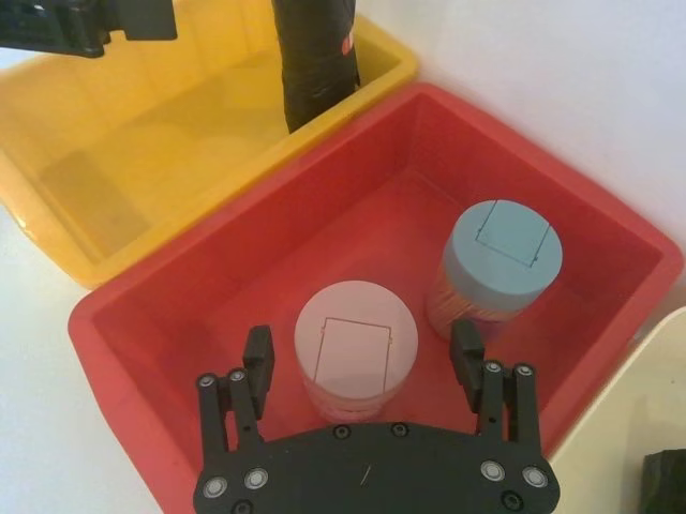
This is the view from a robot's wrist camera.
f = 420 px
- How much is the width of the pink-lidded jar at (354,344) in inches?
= 1.9
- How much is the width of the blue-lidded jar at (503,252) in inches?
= 1.8
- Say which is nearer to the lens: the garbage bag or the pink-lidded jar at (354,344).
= pink-lidded jar
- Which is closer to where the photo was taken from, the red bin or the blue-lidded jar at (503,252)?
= blue-lidded jar
